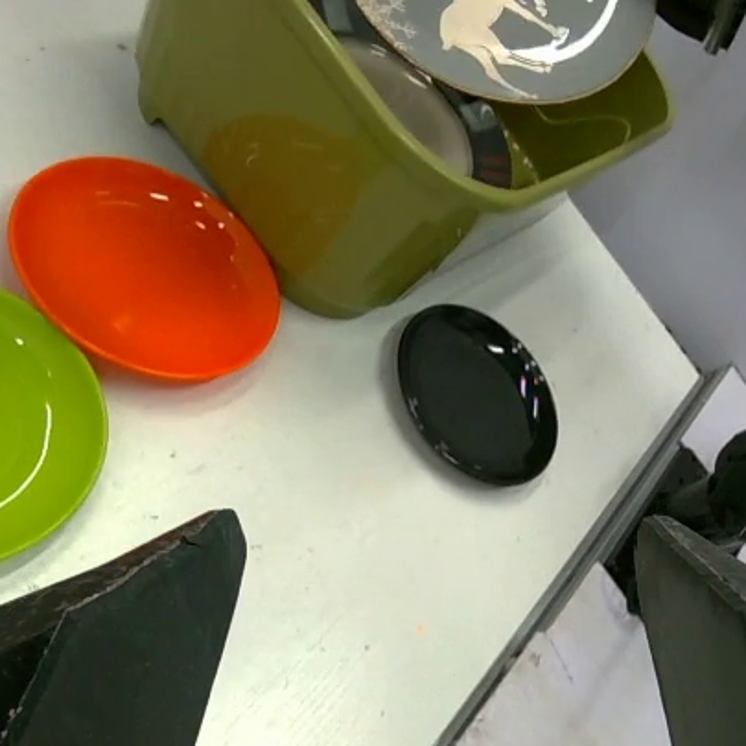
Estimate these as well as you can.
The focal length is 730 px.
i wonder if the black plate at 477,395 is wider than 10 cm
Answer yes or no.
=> Yes.
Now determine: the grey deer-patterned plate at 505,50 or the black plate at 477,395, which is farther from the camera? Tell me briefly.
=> The black plate, I'd say.
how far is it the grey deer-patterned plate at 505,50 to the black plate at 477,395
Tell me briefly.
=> Somewhere around 23.5 cm.
